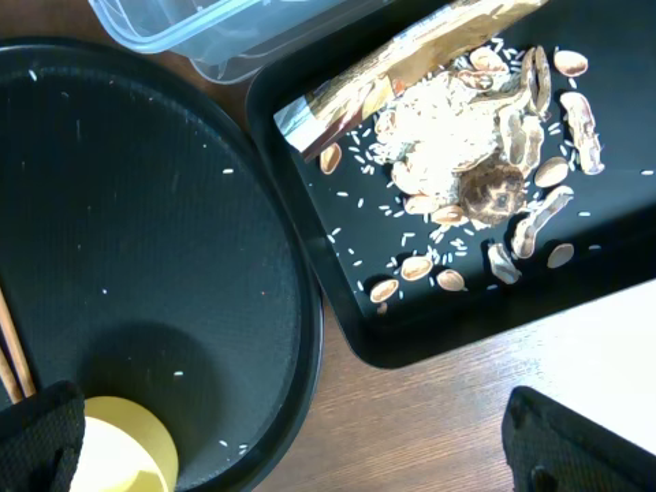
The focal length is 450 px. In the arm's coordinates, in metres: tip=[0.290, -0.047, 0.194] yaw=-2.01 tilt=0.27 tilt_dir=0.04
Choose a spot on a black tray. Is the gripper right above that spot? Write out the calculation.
Black tray: pixel (655, 82)
Going straight down, the gripper lands at: (331, 243)
Offset right in the image ~ 0.177 m
Offset up in the image ~ 0.095 m
Image right, in the arm's axes = (cos(yaw), sin(yaw)) = (cos(-2.01), sin(-2.01)) = (-0.425, -0.905)
Image up, in the arm's axes = (-sin(yaw), cos(yaw)) = (0.905, -0.425)
Move = offset right * image right + offset up * image up = 0.177 * (-0.425, -0.905) + 0.095 * (0.905, -0.425) = (0.011, -0.201) m
Goal = tip + move = (0.290, -0.047) + (0.011, -0.201) = (0.301, -0.248) m
Length of the move = sqrt(0.011**2 + (-0.201)**2) = 0.201 m
Lined up (within 0.02 m)? 0.201 >= 0.02, so no
